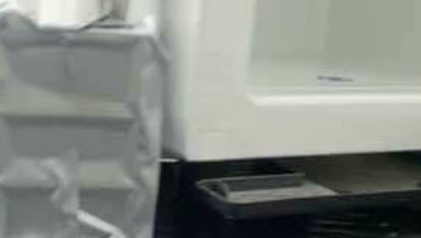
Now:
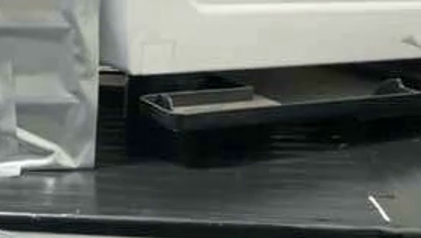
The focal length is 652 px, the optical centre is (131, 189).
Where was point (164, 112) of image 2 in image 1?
[220, 199]
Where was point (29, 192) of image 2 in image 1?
out of view
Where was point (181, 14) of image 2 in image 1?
[237, 105]
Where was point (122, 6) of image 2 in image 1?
[181, 97]
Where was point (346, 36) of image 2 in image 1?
[395, 127]
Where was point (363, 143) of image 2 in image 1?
[413, 233]
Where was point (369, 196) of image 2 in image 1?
out of view
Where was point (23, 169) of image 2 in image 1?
out of view
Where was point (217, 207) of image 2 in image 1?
out of view
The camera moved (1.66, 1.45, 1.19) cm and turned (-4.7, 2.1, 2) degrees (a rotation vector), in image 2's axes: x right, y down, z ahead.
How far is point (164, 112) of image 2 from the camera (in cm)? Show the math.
In image 1: (220, 199)
Lens distortion: small
With the camera's turn undone = (220, 199) rotated by (4.7, -2.1, -2) degrees = (195, 143)
Shift in x = 195 - 164 = 31 px
Pixels from centre = 195 - 131 = 64 px
Depth = (focal length · move right - pixels from centre · move ahead) / shift = (652 · 1.66 - 64 · 1.19) / 31 = (1082.32 - 76.16) / 31 = 1006.16 / 31 = 32.5 cm
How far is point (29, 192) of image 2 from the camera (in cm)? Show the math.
In image 1: out of view, so can't triangulate
Depth by eye ≈ 30.5 cm
